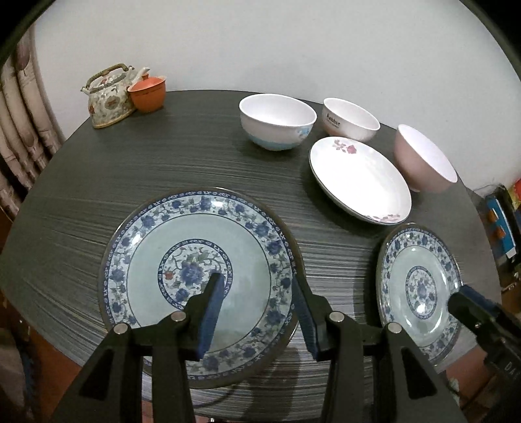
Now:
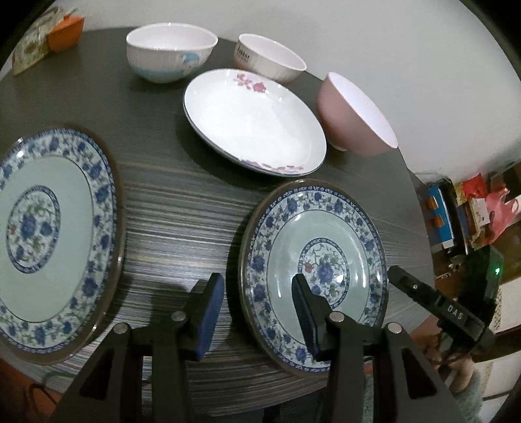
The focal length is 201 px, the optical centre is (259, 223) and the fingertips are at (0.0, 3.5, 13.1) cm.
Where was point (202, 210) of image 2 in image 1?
[341, 255]
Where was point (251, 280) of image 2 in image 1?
[384, 300]
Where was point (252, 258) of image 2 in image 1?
[382, 285]
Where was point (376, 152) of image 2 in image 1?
[442, 189]
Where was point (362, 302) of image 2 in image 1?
[446, 312]
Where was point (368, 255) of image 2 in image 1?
[447, 274]
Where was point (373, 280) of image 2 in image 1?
[453, 294]
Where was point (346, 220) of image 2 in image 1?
[431, 250]
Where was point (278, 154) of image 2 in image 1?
[380, 206]
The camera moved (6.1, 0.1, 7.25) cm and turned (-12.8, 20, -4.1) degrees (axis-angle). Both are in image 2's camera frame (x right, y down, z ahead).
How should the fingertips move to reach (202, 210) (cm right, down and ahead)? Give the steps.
Match in image 1: (341, 255)
Lens distortion: too large to triangulate
Estimated depth ~ 15.9 cm
Right of the camera = (x - centre x) * depth / focal length = (202 - 259) * 15.9 / 201 = -4.5 cm
Down from the camera = (y - centre y) * depth / focal length = (210 - 223) * 15.9 / 201 = -1.0 cm
Offset = (right, down, depth) - fingertips = (-4.5, -1.0, 15.9) - (0.0, 3.5, 13.1) = (-4.5, -4.5, 2.8) cm
If I closed now, would that point be between the fingertips? no
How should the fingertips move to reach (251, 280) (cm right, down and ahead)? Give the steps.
Match in image 1: (384, 300)
Lens distortion: too large to triangulate
Estimated depth ~ 13.9 cm
Right of the camera ~ -0.5 cm
Down from the camera ~ 4.1 cm
Offset = (right, down, depth) - fingertips = (-0.5, 4.1, 13.9) - (0.0, 3.5, 13.1) = (-0.5, 0.6, 0.8) cm
If I closed now, would that point be between the fingertips? maybe
